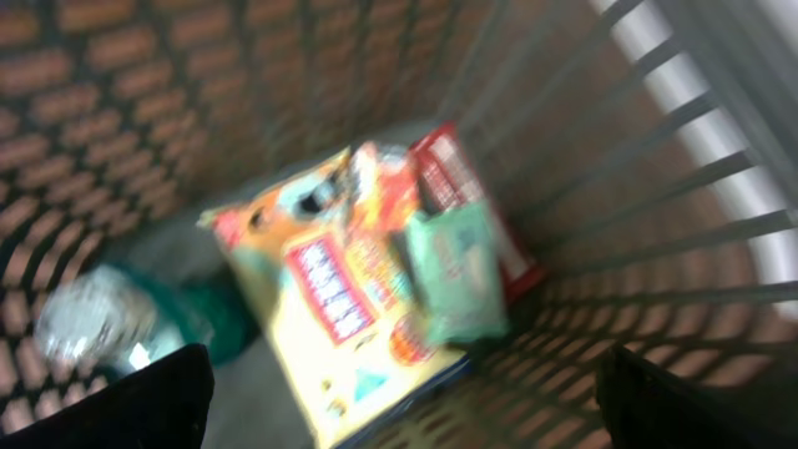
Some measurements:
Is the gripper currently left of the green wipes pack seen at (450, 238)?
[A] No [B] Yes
B
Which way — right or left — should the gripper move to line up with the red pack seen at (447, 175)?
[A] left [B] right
B
